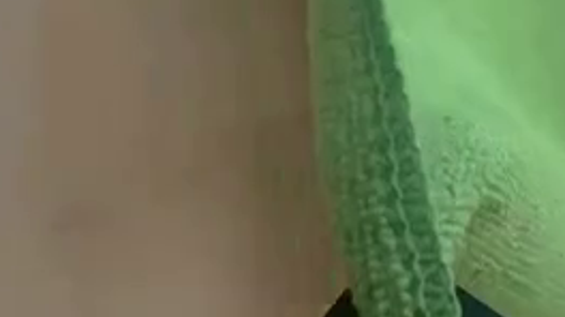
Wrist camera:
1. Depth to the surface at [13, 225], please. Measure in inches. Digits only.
10.6
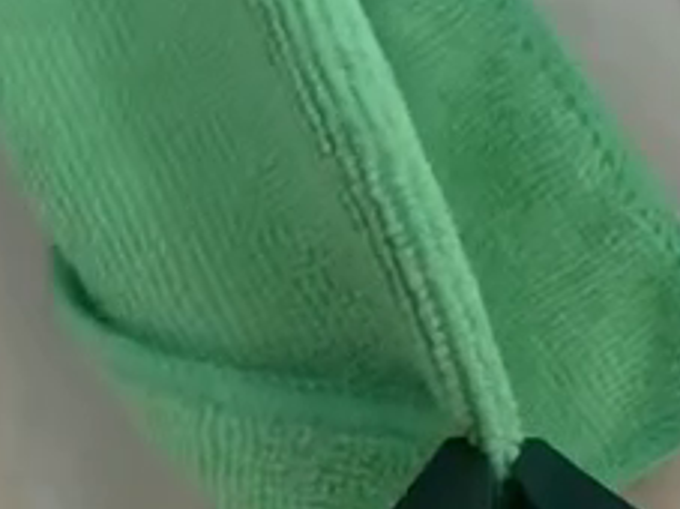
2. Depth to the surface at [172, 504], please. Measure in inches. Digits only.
6.6
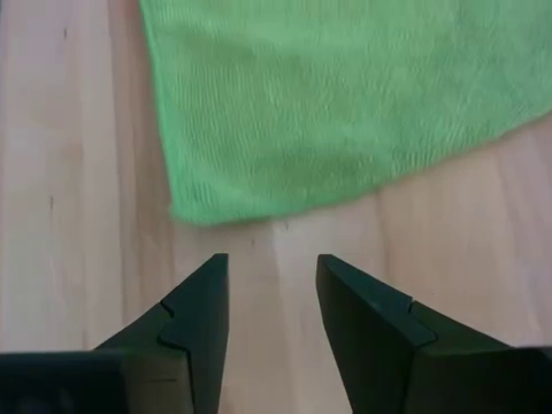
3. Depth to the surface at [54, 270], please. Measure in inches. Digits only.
6.8
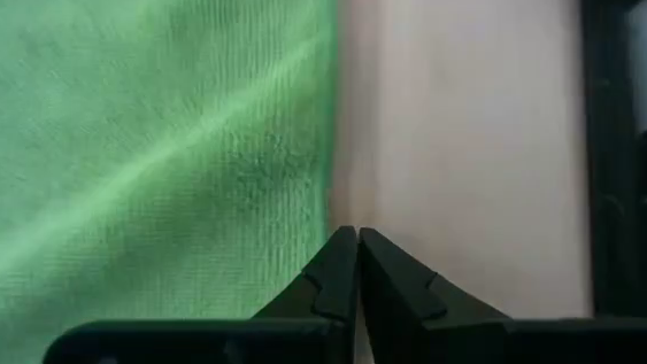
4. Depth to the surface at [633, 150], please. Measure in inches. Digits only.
4.6
